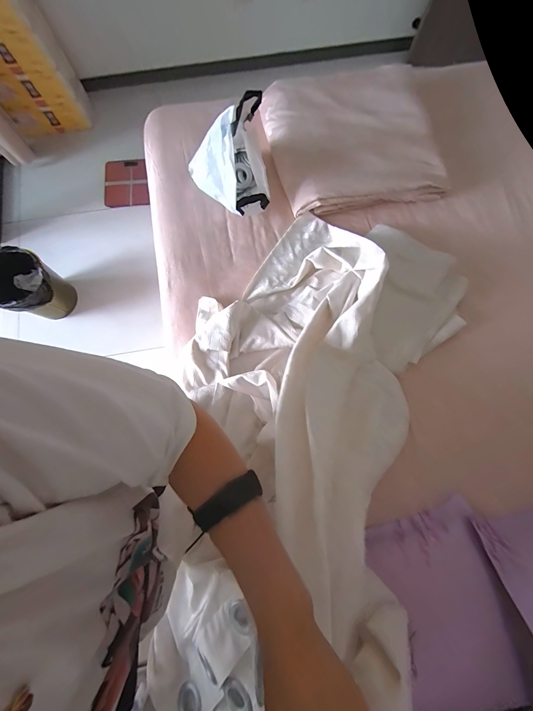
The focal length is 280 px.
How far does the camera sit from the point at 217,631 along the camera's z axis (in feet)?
2.071

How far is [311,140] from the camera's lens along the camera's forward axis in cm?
90.3

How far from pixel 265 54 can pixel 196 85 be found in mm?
395

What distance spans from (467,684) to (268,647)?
80.2cm

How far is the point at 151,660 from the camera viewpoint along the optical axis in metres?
0.732

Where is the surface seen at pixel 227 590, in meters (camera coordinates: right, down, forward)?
(-0.089, 0.541, 0.652)

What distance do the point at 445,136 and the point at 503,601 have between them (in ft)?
4.570

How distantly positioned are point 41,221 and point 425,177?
1662 millimetres

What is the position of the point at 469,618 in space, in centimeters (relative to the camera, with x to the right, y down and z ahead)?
(50.7, 65.9, 70.7)

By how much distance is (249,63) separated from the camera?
4.779 feet

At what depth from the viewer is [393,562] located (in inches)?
28.40

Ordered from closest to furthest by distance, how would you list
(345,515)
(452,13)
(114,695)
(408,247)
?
(114,695) < (345,515) < (408,247) < (452,13)

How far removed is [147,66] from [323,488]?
1943mm

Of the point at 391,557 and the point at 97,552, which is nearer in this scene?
the point at 97,552

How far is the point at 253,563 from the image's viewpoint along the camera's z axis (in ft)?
0.803

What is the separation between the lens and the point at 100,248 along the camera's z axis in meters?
1.411

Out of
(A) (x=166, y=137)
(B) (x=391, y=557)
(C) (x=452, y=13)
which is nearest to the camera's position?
(B) (x=391, y=557)

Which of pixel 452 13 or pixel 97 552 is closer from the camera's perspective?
pixel 97 552

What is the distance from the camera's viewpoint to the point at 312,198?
86.5cm

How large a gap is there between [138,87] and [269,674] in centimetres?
214.0

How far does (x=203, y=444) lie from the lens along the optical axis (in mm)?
280

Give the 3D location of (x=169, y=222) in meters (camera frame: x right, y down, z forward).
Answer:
(-0.319, -0.439, 0.933)

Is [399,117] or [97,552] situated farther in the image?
[399,117]
